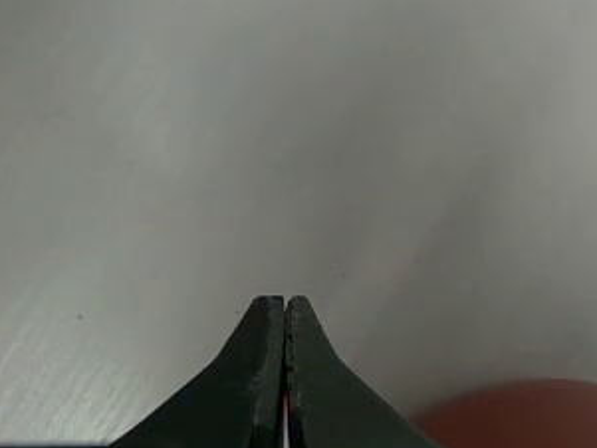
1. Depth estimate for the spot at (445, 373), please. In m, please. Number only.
0.203
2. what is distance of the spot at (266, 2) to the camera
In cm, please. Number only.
16.0
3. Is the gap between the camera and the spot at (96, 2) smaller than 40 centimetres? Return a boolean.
True
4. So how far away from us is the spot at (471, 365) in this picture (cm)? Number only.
20.5
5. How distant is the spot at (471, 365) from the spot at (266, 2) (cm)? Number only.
10.8
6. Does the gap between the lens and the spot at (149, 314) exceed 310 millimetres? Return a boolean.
False
